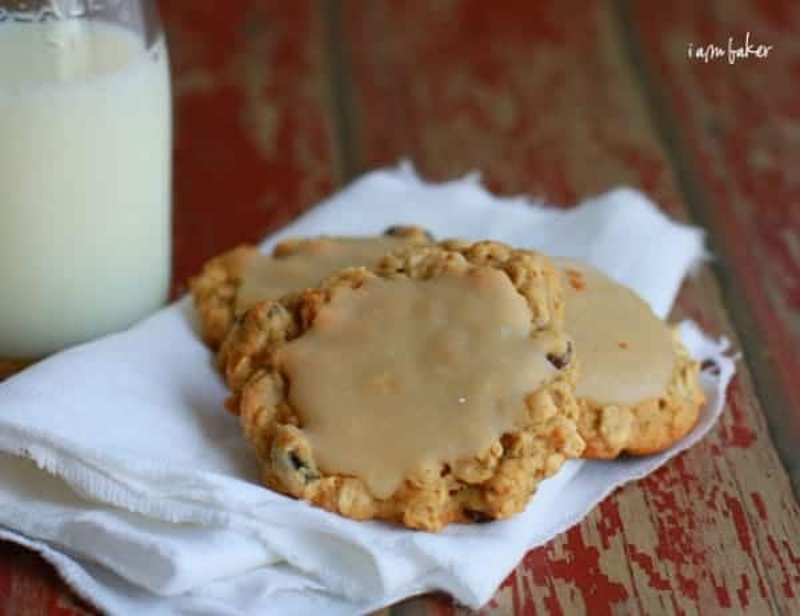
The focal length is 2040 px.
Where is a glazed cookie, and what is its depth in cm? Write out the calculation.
Location: (411, 387)
Opposite edges: (230, 406), (571, 368)
Apparent size = sqrt((571 - 230)^2 + (406 - 368)^2) = 343 px
Physical size ≈ 8.0 cm
Distance from the camera = focal length * physical size / apparent size = 2040 * 8.0 / 343 = 47.6 cm
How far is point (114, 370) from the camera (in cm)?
50.3
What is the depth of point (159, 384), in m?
0.507
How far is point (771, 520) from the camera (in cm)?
49.7
